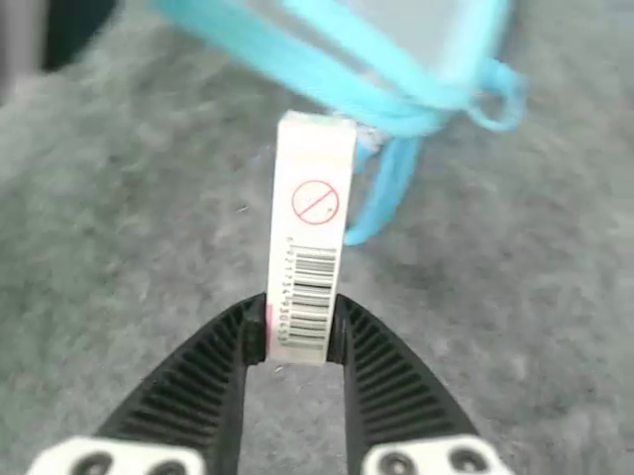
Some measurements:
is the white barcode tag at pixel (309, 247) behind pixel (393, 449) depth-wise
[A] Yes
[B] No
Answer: A
